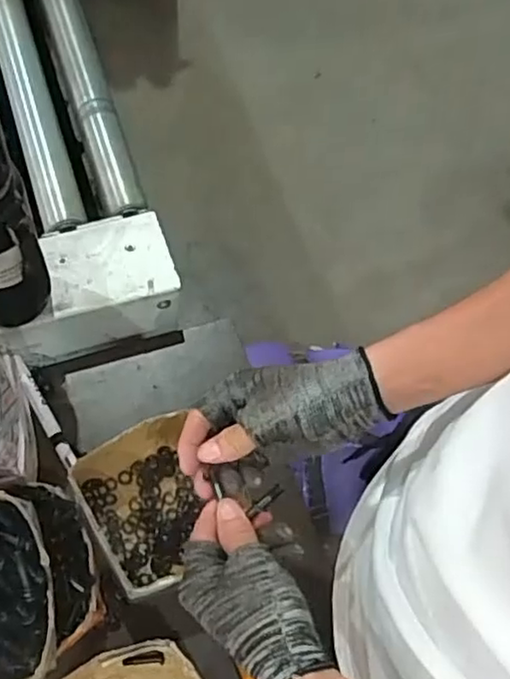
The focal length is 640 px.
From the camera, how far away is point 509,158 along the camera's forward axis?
194.4 centimetres

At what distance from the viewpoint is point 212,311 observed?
4.684ft

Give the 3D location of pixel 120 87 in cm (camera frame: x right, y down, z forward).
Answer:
(-35.3, -62.7, 166.9)

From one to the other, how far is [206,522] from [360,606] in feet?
0.44

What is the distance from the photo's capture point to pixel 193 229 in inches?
64.94

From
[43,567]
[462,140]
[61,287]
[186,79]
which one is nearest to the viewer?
[43,567]

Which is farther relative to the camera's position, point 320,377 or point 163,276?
point 163,276

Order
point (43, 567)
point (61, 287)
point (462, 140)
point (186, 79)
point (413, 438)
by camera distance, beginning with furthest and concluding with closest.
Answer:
point (462, 140) → point (186, 79) → point (61, 287) → point (413, 438) → point (43, 567)

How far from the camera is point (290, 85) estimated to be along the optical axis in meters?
1.81

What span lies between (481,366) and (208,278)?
106.3 cm

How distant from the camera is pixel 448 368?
0.45 metres

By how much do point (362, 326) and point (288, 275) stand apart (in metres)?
0.20

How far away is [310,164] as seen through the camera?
180.0 cm

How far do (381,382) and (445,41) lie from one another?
70.15 inches

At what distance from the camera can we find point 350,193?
1.79 metres

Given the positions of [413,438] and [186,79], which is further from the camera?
[186,79]

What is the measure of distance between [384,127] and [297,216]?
0.34 metres

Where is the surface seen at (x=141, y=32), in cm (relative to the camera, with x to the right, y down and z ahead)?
(-32.6, -81.9, 181.8)

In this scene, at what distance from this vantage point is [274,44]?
1.82 meters

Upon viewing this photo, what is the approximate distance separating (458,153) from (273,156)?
0.49 m

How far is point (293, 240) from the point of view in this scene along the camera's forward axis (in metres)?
1.69

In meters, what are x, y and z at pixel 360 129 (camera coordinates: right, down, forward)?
(0.252, -0.537, 1.841)

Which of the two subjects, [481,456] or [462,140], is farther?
[462,140]
